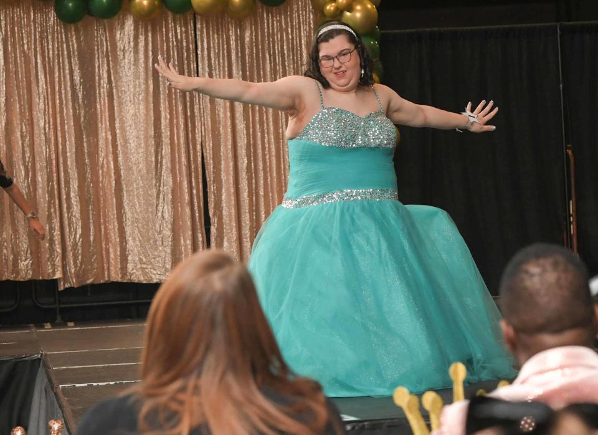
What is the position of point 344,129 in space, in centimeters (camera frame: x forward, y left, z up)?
(658, -19, 36)

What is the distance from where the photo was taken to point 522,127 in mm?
13882

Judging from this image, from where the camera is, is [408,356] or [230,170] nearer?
[408,356]

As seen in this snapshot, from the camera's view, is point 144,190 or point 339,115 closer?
point 339,115

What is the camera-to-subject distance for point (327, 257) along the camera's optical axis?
20.3ft

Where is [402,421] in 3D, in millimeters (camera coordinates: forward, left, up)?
(4763, -306, -605)

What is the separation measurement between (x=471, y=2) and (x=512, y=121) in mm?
1290

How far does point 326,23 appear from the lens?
6.88 metres

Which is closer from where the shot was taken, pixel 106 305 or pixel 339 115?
pixel 339 115

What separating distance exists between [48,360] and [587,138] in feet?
22.1

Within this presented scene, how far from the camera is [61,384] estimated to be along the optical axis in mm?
7226

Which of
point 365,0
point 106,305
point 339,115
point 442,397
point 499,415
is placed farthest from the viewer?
point 106,305

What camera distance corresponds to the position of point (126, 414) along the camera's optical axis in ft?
7.60

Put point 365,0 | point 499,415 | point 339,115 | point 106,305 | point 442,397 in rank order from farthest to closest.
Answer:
1. point 106,305
2. point 365,0
3. point 339,115
4. point 442,397
5. point 499,415

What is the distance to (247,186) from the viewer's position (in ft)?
41.6

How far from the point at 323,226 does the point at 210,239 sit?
6736 mm

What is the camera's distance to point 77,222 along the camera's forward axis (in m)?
12.5

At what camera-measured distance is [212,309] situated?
2.24m

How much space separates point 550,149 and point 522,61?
817mm

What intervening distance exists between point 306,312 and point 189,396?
149 inches

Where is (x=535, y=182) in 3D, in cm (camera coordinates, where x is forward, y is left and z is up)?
(1402, -206, 30)

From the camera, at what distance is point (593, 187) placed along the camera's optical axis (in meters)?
14.2

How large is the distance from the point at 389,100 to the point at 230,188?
5.50 m
